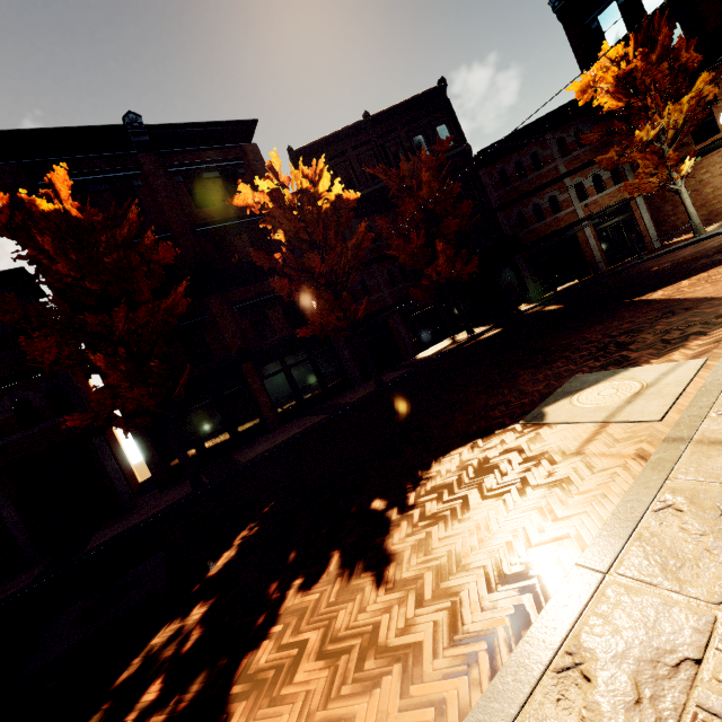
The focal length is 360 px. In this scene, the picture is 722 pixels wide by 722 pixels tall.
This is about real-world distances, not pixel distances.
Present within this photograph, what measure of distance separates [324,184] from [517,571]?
570 inches

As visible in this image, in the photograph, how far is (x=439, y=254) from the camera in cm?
1853

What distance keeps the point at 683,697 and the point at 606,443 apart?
10.3ft

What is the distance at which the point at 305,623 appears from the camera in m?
3.79

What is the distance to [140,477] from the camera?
84.7ft

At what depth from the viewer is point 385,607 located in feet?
11.5

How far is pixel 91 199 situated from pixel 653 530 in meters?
20.1

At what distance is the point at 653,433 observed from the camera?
430cm

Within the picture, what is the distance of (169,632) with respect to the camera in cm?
475

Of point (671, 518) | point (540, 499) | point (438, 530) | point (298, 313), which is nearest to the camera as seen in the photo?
point (671, 518)

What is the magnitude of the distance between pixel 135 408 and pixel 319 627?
31.6 feet

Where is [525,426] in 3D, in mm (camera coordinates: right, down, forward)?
(2735, 1100, 6016)

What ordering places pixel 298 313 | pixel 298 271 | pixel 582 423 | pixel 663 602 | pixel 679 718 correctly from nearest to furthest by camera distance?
pixel 679 718 < pixel 663 602 < pixel 582 423 < pixel 298 271 < pixel 298 313

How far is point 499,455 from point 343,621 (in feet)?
10.4

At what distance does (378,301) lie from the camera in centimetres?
2075

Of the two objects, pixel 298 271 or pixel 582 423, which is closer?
pixel 582 423

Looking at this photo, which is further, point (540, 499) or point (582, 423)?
point (582, 423)

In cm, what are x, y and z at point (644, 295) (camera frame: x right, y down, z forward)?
(906, -211, 1153)

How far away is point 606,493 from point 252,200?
45.6ft

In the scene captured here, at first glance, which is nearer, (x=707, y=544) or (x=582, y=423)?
(x=707, y=544)

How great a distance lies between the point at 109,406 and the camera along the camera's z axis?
33.7 feet

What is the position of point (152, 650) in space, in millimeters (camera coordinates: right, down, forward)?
(-2613, 3632, 4531)

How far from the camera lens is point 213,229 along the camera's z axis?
1758 cm
